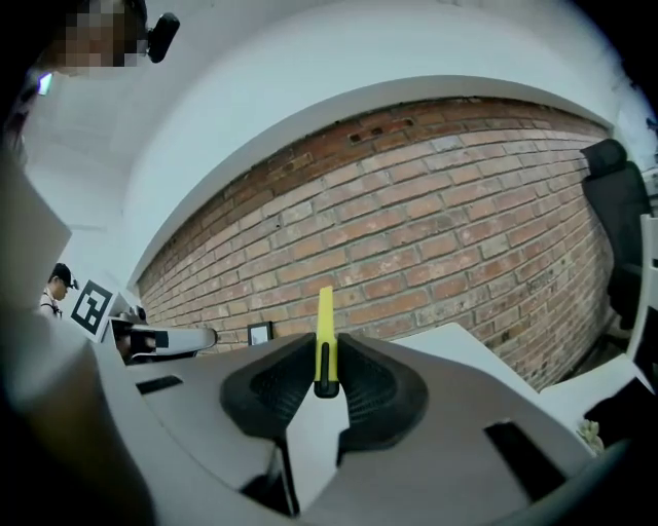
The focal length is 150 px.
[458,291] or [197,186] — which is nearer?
[458,291]

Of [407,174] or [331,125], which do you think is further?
[331,125]

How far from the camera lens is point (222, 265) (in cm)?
56.7

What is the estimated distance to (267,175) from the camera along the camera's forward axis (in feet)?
1.665

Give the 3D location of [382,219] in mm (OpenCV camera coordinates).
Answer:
(146, -115, 411)

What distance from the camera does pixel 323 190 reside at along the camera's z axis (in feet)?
1.495

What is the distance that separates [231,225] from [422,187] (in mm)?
680

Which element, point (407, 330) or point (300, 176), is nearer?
point (407, 330)

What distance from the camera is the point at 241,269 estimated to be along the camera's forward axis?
0.538m

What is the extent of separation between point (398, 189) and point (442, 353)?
42.9cm

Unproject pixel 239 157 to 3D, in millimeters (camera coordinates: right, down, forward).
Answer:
(-298, -337, 409)

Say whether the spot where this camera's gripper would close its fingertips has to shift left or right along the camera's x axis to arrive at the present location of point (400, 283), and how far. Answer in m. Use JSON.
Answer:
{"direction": "right", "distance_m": 0.197}

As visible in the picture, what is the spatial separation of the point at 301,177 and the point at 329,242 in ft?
0.801

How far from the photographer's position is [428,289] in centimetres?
38.0

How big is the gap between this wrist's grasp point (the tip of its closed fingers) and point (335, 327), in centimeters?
37.0

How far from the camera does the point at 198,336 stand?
0.149 metres

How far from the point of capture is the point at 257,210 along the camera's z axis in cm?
51.9

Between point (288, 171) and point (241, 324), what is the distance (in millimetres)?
603

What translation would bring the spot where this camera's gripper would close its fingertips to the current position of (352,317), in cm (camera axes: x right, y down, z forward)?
(7.0, 11.3, 32.6)

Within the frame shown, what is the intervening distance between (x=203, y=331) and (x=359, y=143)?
0.595 meters

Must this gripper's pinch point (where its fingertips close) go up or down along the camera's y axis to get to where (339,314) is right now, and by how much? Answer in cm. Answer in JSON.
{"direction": "down", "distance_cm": 10.7}

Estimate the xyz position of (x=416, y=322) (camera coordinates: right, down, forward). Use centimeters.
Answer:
(24.1, 17.2, 38.5)

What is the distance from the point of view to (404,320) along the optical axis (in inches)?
15.53

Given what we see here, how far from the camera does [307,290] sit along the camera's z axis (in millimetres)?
468

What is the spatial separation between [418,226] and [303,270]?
1.170ft
